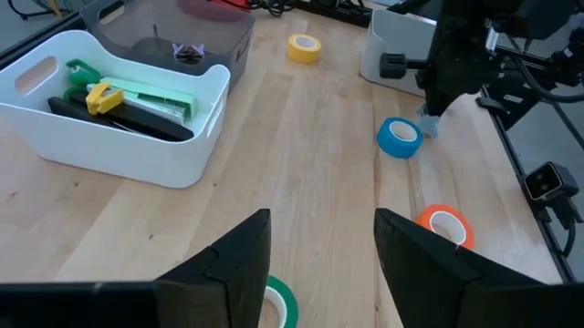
In this wrist-camera shot, is the white bin at (76, 142) to the right or the left of the yellow tape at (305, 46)?

left

If the yellow tape is the reference, is the white bin at (76, 142) closer to the camera or farther away?

closer

Would the robot find the yellow tape too wide for its fingers, which open to 3.5 cm? Yes or no?

yes

